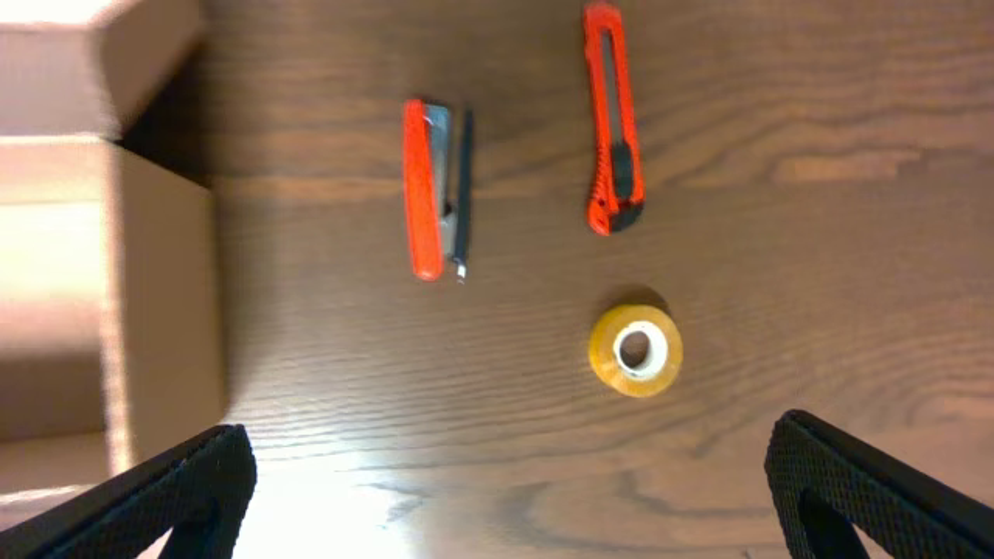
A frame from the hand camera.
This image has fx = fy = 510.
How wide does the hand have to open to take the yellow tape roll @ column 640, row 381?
5.8 centimeters.
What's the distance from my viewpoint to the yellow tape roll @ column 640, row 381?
30.6 centimeters.
